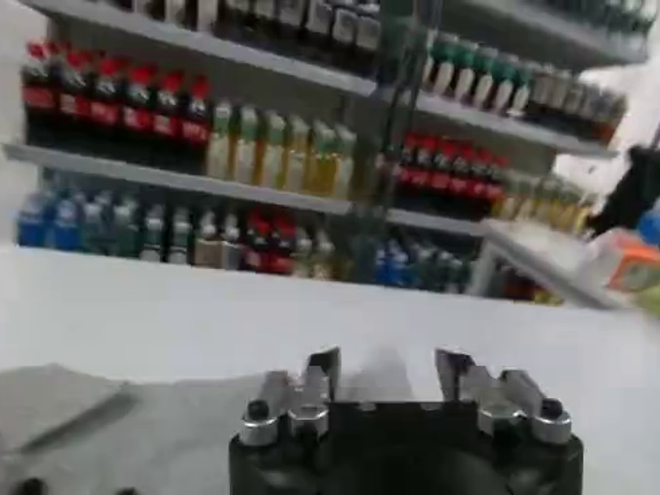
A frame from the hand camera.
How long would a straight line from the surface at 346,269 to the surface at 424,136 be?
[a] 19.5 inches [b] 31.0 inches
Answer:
a
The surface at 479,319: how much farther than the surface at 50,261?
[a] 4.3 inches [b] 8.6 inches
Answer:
a
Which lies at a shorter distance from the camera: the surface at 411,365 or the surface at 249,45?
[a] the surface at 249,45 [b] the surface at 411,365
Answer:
b
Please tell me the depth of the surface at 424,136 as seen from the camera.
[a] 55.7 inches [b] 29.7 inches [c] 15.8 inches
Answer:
a
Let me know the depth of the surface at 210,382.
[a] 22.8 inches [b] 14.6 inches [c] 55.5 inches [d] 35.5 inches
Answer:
b
